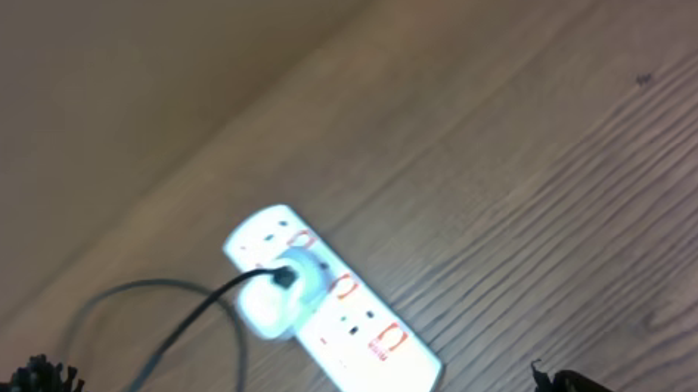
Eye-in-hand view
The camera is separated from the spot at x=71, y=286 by 0.476 m.
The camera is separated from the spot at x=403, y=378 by 0.337 m.
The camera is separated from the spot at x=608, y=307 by 0.345 m.
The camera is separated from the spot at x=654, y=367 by 0.325 m.
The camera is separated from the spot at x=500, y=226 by 0.385 m.
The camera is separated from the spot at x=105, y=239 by 0.484 m.
